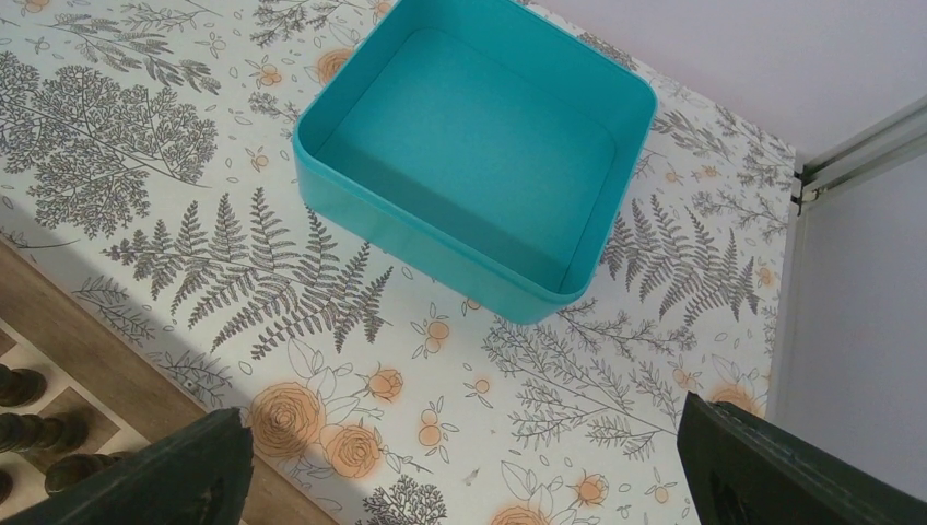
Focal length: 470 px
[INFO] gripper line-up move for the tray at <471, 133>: 5 millimetres to the left and 12 millimetres up.
